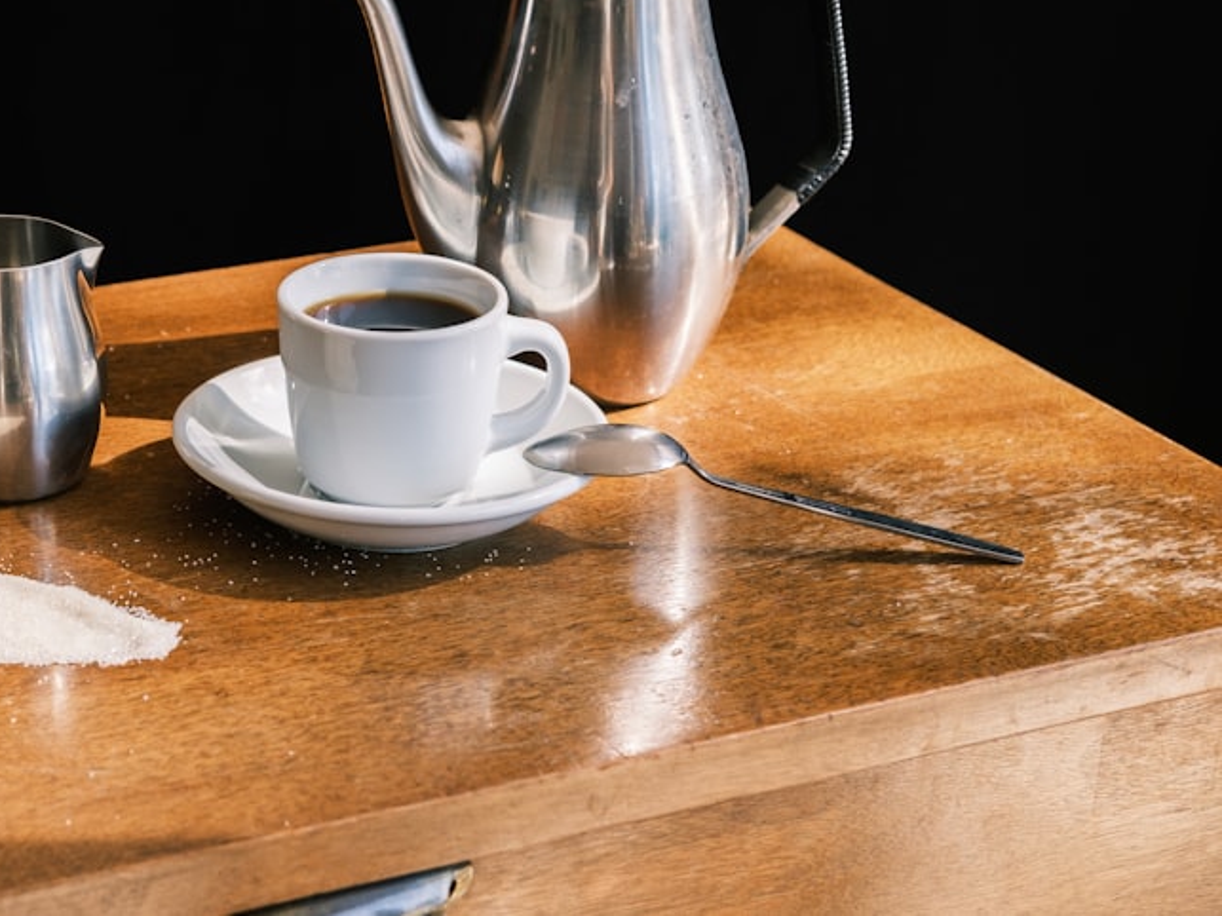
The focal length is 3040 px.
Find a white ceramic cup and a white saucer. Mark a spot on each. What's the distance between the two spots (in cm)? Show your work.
White ceramic cup: at (407, 377), depth ≈ 106.4 cm
White saucer: at (280, 495), depth ≈ 106.9 cm
Offset in the image plane ≈ 6.1 cm
Depth offset = 106.9 − 106.4 = 0.5 cm
Total distance = √(offset in the image plane² + depth offset²) = √(6.1² + 0.5²) = 6.1 cm
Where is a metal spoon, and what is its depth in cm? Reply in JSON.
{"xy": [671, 451], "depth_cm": 111.2}
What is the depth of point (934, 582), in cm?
106.8
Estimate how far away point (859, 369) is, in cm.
125.4
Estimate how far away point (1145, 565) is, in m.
1.079
